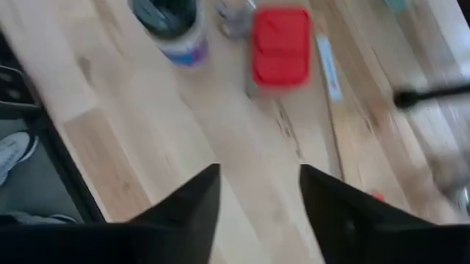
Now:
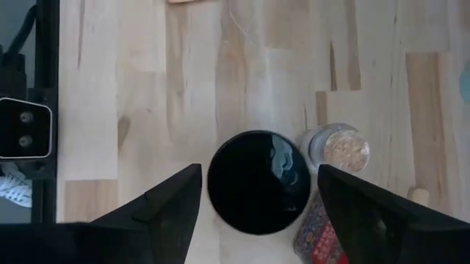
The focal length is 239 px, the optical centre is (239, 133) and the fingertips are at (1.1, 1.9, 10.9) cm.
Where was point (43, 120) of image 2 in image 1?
[19, 79]
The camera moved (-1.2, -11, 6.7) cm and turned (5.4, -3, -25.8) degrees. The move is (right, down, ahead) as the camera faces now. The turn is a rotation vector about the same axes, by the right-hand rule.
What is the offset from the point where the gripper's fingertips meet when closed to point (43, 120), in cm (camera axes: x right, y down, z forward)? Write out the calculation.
Match in image 1: (19, 79)
Lens distortion: small
Corrected for the turn = (19, 79) rotated by (-5.4, 3, 25.8) degrees = (84, 23)
Disparity in y = 23 - 120 = -97 px
Pixels from centre = 23 - 133 = -110 px
Depth = (focal length × move down - pixels from centre × move ahead) / disparity = (239 × (-11) - (-110) × 6.7) / (-97) = (-2629 - (-737)) / (-97) = -1892 / (-97) = 19.5 cm
Right of the camera ≈ -16.2 cm
Down from the camera ≈ -1.1 cm
Offset = (right, down, depth) - fingertips = (-16.2, -1.1, 19.5) - (1.1, 1.9, 10.9) = (-17.3, -3.0, 8.6) cm
Would the fingertips close on that exact spot? no
